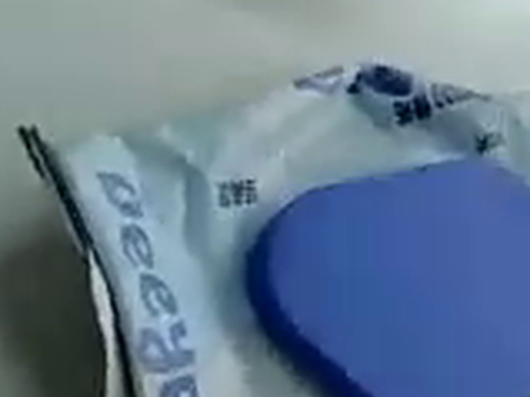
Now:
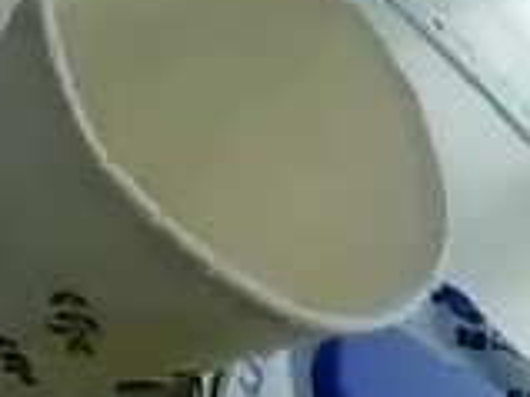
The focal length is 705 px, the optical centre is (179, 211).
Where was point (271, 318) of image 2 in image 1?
out of view
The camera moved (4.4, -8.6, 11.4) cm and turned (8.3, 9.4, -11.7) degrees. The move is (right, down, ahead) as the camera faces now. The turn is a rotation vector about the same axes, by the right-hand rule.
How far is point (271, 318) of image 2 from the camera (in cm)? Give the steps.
In image 1: out of view, so can't triangulate
Depth by eye: about 7.1 cm
